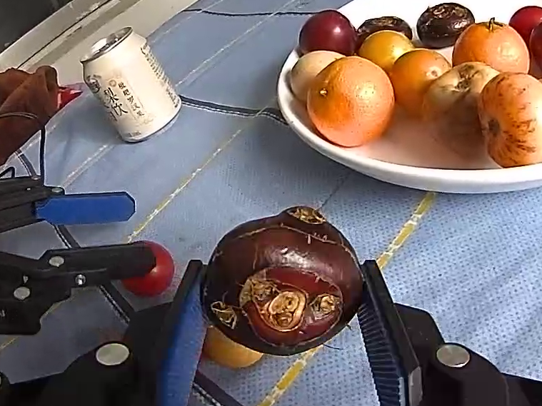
Input: Does the big orange located at column 351, row 95 measure over 30 millimeters across? True or false?
Output: true
Input: Should the brown cloth located at column 10, row 91 be slid right or left to be centred horizontally, assuming the camera doesn't move?
Output: right
Input: Which side is the big orange located at column 351, row 95 on compared to the brown cloth located at column 10, row 91 in the image, right or left?
Output: right
Input: The brown cloth located at column 10, row 91 doesn't move, so does the big orange located at column 351, row 95 have to travel farther from the camera or closer to the camera to get to it?
Output: farther
